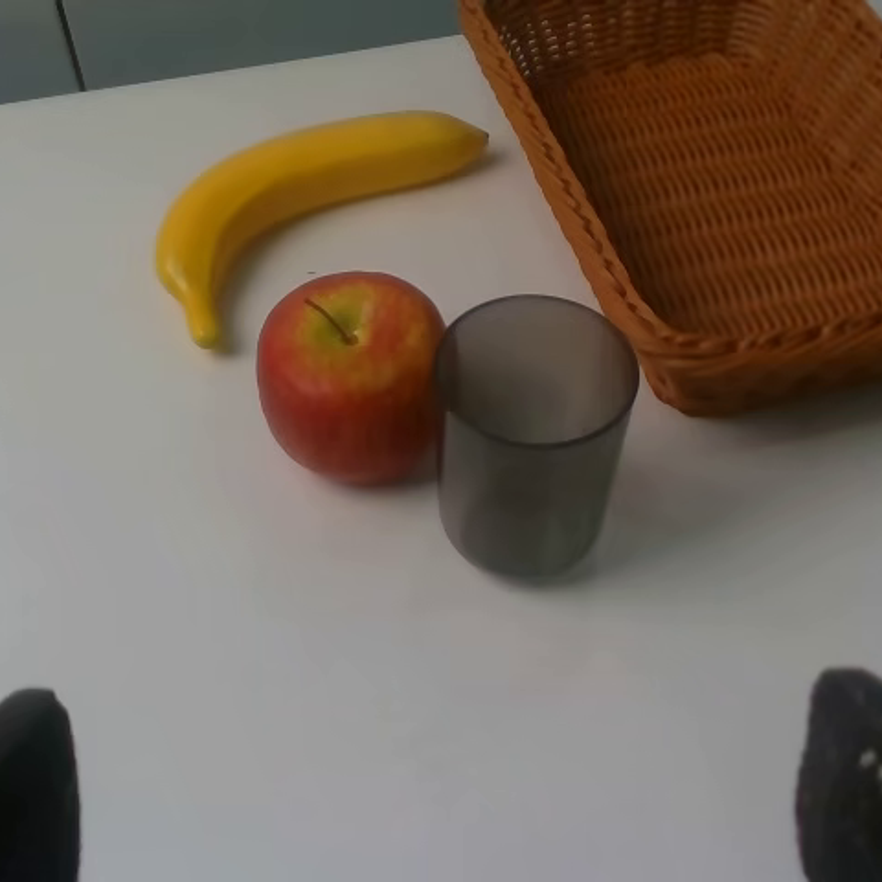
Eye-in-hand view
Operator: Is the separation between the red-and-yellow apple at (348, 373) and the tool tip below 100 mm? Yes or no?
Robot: No
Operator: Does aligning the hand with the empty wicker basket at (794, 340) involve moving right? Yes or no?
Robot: Yes
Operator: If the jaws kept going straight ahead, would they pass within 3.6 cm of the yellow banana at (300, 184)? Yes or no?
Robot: No
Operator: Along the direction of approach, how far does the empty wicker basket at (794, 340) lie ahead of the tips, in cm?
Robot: 29.4 cm
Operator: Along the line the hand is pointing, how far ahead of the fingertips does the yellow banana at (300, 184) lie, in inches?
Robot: 17.5 in
